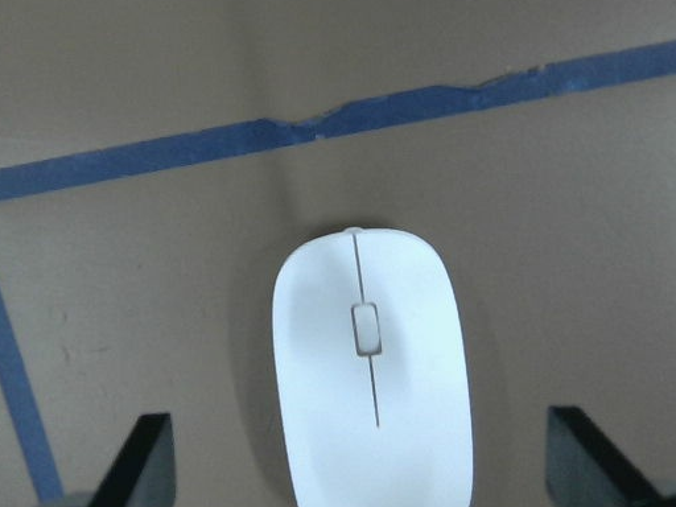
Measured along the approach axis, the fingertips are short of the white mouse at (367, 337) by 0.024 m.
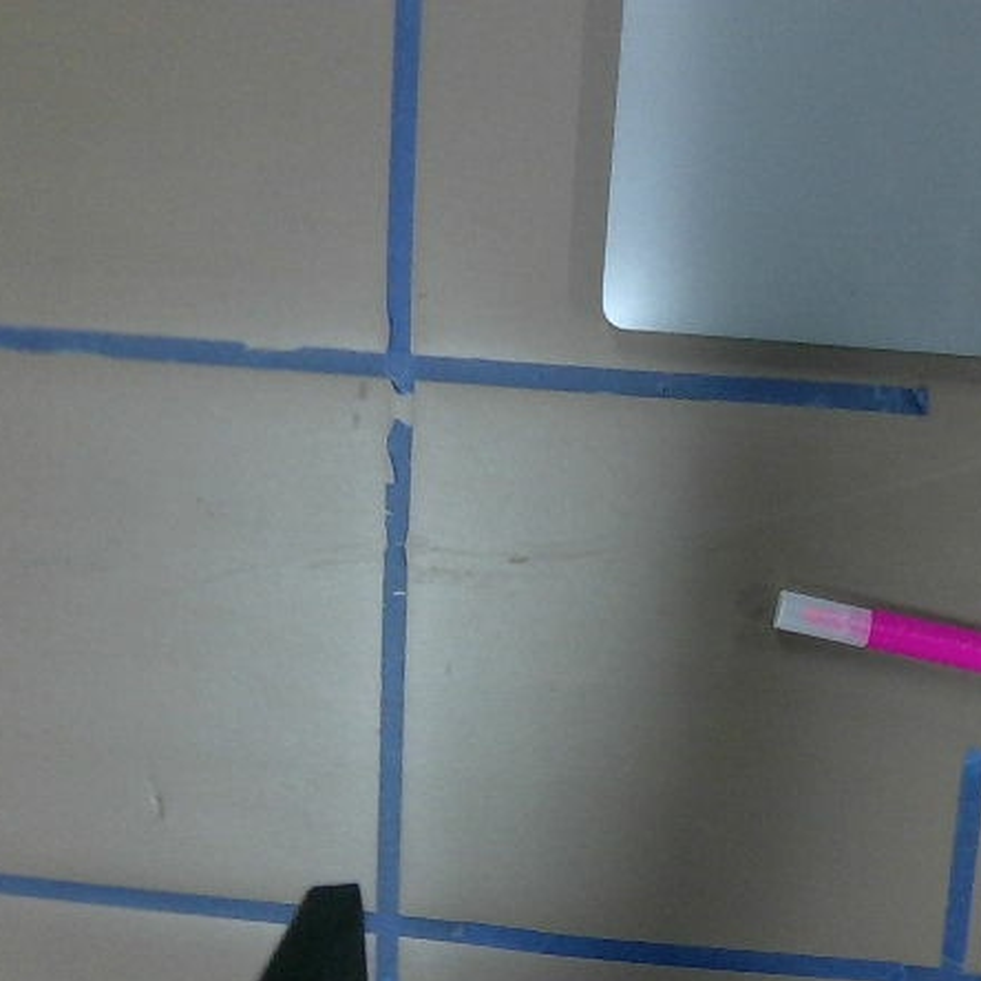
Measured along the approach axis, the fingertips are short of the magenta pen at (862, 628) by 0.241 m.
